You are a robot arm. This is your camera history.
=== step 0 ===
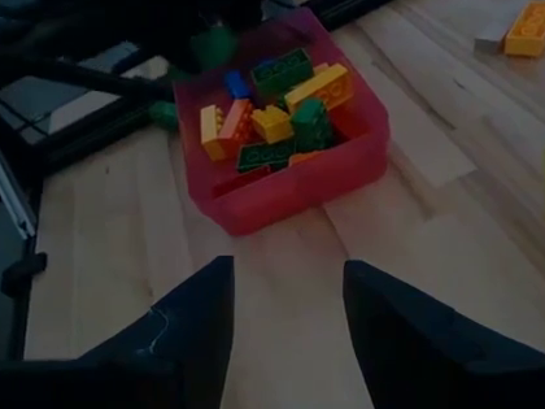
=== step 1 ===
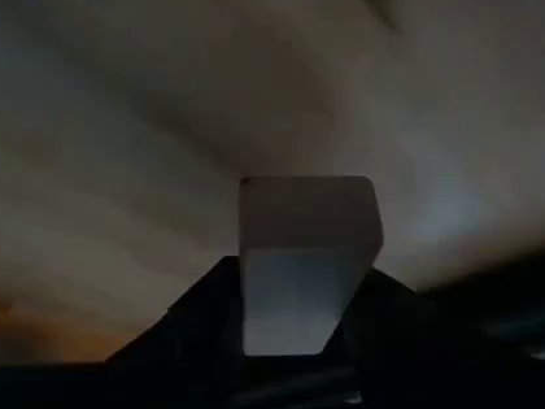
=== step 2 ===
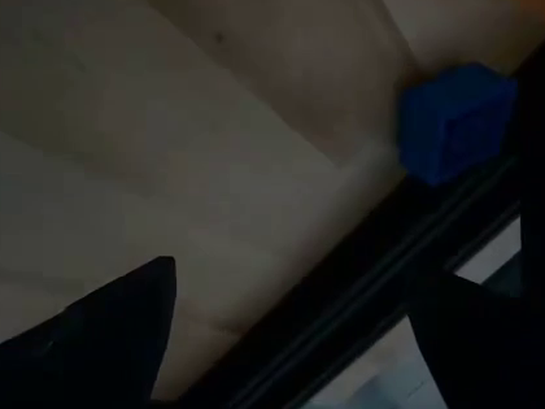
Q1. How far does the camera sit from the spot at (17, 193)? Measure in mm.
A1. 106

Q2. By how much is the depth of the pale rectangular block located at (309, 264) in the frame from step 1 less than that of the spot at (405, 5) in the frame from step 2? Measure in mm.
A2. 52

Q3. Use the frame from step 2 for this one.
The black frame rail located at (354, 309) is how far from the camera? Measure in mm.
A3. 201

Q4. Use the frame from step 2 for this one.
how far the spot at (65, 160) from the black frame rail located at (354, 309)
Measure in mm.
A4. 146

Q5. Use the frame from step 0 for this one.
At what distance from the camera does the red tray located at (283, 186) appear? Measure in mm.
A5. 375

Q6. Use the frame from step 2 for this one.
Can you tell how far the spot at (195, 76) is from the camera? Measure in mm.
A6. 108

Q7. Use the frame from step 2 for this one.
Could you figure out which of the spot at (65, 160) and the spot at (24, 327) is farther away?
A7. spot at (24, 327)

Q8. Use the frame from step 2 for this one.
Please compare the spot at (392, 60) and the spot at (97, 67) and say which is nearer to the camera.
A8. spot at (97, 67)

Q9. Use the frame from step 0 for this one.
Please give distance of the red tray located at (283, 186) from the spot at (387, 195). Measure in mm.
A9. 95

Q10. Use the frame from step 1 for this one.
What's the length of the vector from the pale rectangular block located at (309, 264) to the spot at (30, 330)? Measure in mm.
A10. 144

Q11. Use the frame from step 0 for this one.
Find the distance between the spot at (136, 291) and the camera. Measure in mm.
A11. 413

